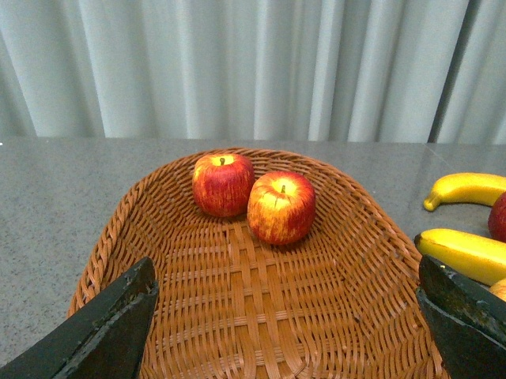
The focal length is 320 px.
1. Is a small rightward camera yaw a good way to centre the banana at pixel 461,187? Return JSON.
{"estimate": "yes"}
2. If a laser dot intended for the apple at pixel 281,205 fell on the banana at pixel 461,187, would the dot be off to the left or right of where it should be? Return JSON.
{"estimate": "right"}
